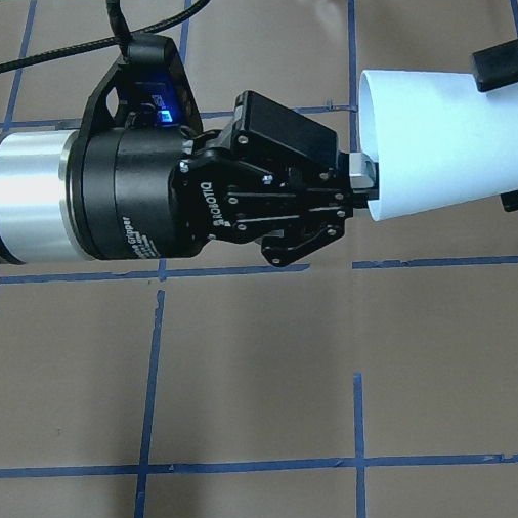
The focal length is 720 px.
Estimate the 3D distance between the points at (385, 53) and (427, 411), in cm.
51.8
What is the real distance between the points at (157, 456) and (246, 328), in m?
0.177
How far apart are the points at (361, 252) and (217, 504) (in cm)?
34.2
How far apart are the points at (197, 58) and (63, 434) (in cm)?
55.4
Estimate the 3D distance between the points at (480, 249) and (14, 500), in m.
0.610
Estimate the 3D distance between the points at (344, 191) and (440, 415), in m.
0.470
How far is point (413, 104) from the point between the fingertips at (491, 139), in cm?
5.3
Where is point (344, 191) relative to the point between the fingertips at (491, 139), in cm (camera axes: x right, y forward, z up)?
-7.7, 1.9, -2.5
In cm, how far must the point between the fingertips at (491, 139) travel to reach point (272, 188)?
11.9
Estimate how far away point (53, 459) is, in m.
0.804
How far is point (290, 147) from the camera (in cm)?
36.1
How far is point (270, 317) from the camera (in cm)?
86.4
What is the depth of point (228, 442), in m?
0.801
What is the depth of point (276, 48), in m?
1.034
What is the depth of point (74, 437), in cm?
81.5
